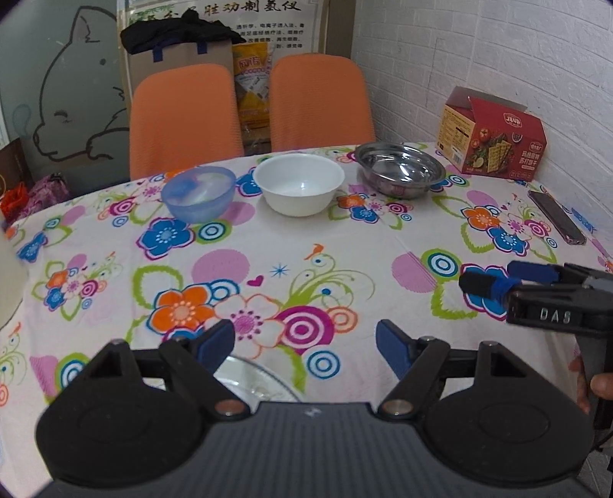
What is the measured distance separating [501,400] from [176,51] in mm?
1180

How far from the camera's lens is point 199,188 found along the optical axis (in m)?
0.356

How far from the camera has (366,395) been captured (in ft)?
0.642

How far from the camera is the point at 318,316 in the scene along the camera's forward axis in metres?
0.248

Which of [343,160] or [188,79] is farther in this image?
[188,79]

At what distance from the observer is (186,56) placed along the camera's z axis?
777mm

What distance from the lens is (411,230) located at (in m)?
0.342

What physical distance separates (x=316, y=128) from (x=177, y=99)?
0.452 metres

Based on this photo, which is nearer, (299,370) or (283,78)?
(299,370)

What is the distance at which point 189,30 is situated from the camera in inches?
28.03

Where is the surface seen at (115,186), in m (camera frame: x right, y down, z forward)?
(-0.349, -0.118, 0.395)

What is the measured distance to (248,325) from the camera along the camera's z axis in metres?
0.237

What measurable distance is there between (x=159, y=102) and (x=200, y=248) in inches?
25.66

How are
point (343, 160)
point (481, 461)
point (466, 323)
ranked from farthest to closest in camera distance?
point (343, 160)
point (466, 323)
point (481, 461)

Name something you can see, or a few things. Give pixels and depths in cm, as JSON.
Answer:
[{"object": "white round bowl", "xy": [299, 184], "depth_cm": 38.8}, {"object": "shiny steel bowl", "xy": [400, 169], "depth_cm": 42.2}, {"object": "red cardboard snack box", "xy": [492, 140], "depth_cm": 42.6}, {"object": "translucent blue plastic bowl", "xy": [198, 192], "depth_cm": 35.7}, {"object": "flowered tablecloth", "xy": [345, 245], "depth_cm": 31.6}, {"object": "dark flat phone-like slab", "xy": [558, 222], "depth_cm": 37.4}]

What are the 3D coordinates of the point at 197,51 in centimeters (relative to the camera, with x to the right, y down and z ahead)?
(-43.9, -74.8, 78.8)

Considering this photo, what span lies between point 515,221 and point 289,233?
1.172ft

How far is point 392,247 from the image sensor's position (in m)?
0.318
